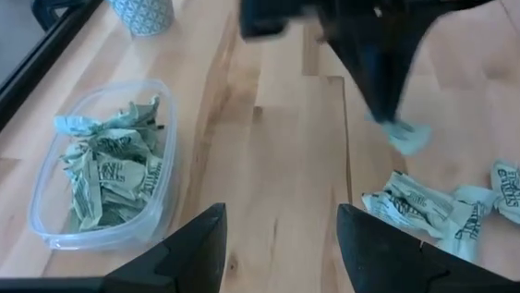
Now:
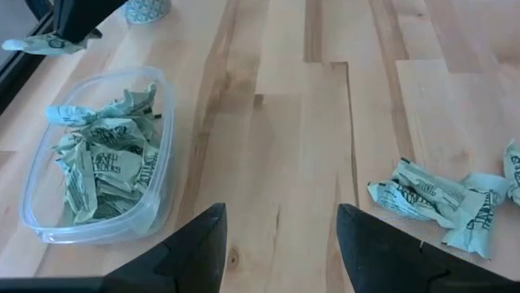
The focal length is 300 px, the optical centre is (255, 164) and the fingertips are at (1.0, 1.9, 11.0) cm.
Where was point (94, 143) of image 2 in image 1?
[99, 153]
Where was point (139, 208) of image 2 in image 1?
[143, 216]
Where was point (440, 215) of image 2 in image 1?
[430, 225]
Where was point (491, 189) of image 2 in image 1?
[479, 201]
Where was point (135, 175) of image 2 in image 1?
[139, 184]
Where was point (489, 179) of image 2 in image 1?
[477, 191]
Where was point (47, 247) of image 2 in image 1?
[52, 253]
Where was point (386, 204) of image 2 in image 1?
[379, 214]
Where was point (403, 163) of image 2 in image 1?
[395, 174]
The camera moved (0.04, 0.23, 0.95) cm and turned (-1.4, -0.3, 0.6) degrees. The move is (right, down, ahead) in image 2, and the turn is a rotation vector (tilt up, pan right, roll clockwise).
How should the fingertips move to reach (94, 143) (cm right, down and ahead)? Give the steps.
Same point in image 1: (99, 153)
Lens distortion: small
Without the rotation = (99, 153) rotated by (1.4, 0.3, -0.6) degrees = (101, 147)
Shift in x = 101 - 94 = 7 px, too small to triangulate
Depth by eye ≈ 21.1 cm
Right of the camera = (x - centre x) · depth / focal length = (94 - 255) · 21.1 / 300 = -11.3 cm
Down from the camera = (y - centre y) · depth / focal length = (143 - 164) · 21.1 / 300 = -1.5 cm
Offset = (right, down, depth) - fingertips = (-11.3, -1.5, 21.1) - (1.0, 1.9, 11.0) = (-12.3, -3.4, 10.1) cm
Between the fingers? no
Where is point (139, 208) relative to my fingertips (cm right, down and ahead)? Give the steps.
Same point in image 1: (143, 216)
Lens distortion: small
Without the rotation = (143, 216) rotated by (1.4, 0.3, -0.6) degrees = (146, 210)
Shift in x = 146 - 139 = 7 px, too small to triangulate
Depth by eye ≈ 18.2 cm
Right of the camera = (x - centre x) · depth / focal length = (139 - 255) · 18.2 / 300 = -7.0 cm
Down from the camera = (y - centre y) · depth / focal length = (208 - 164) · 18.2 / 300 = 2.7 cm
Offset = (right, down, depth) - fingertips = (-7.0, 2.7, 18.2) - (1.0, 1.9, 11.0) = (-8.0, 0.8, 7.2) cm
Between the fingers? no
